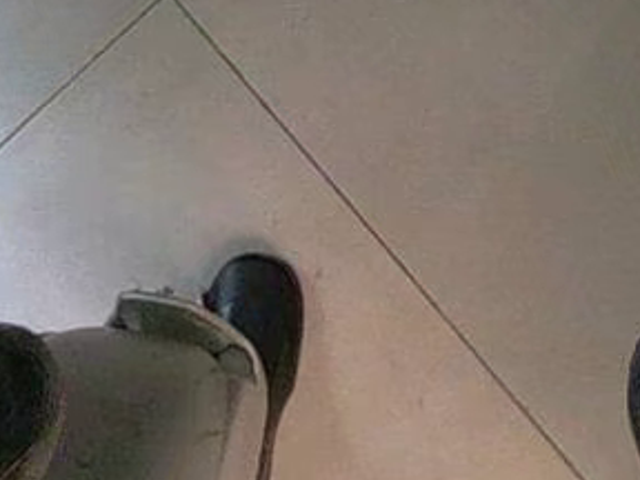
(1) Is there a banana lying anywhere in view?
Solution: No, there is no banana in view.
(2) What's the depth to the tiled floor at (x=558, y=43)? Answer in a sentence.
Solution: The estimated depth of the tiled floor at (x=558, y=43) from the camera is 57.9 centimetres.
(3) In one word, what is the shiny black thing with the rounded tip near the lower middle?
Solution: Shoe
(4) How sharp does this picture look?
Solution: Soft and a bit blurry
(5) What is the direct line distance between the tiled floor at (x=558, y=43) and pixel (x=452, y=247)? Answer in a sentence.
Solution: Measured point to point, the tiled floor at (x=558, y=43) and pixel (x=452, y=247) are 14.7 centimetres apart.
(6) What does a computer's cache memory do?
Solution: It keeps frequently used data close at hand so the processor can reach it quickly.
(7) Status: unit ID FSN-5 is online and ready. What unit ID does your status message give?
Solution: FSN-5
